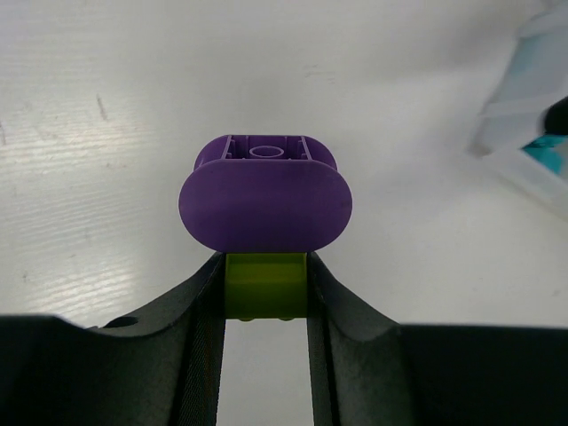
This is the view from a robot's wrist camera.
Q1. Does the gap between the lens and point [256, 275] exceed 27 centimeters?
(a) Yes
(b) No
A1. (b) No

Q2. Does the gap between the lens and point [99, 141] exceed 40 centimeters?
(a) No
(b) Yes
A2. (a) No

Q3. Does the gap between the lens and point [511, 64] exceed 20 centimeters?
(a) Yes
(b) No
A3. (a) Yes

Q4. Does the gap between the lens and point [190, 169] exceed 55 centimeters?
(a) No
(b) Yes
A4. (a) No

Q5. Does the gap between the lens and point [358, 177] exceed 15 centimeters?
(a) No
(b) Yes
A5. (b) Yes

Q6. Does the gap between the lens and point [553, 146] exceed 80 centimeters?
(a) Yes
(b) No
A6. (b) No

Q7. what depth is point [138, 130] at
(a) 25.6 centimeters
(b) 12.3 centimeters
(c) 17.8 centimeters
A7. (a) 25.6 centimeters

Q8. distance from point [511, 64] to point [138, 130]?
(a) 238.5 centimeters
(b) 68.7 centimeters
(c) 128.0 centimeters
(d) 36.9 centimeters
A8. (d) 36.9 centimeters

